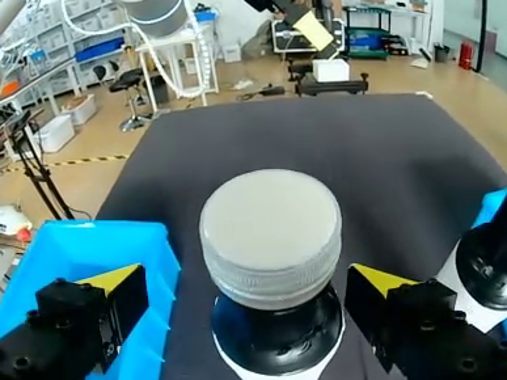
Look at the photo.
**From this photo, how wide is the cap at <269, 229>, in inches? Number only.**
1.4

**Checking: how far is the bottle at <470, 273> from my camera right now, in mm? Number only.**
112

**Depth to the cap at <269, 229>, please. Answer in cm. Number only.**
7.2

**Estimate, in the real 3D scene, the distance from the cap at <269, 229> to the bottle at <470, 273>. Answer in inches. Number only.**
5.0

